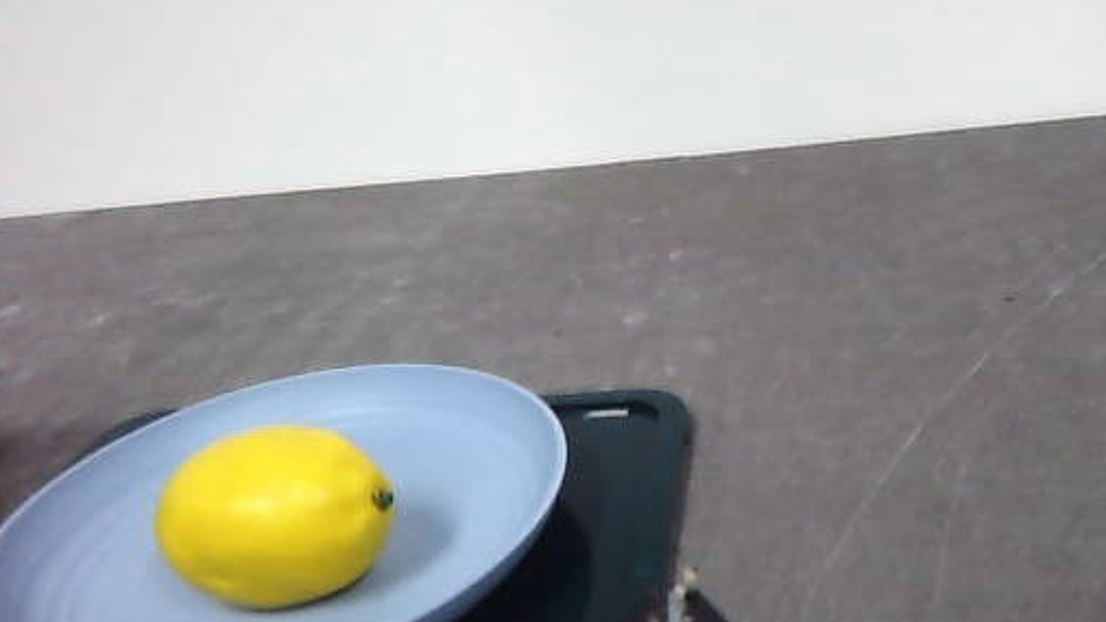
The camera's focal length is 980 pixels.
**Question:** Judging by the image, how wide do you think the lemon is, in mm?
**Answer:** 74

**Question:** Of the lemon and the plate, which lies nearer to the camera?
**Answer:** lemon

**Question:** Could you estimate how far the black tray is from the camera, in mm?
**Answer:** 372

